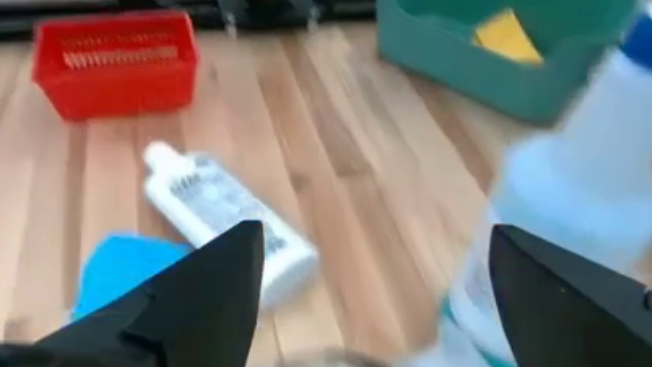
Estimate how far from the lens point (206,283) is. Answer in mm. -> Roughly 78 millimetres from the viewpoint.
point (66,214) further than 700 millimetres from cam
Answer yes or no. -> no
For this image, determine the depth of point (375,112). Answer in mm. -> That's 568 millimetres.
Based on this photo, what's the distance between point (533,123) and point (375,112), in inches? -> roughly 7.0 inches
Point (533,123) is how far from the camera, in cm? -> 57.6 centimetres, roughly.
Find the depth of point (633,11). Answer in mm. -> Maybe 545 millimetres.
